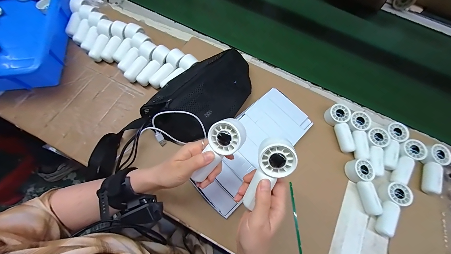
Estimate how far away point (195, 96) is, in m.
0.384
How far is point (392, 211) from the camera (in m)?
0.378
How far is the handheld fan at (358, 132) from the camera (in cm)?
44.2
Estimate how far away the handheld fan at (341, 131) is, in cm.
44.9
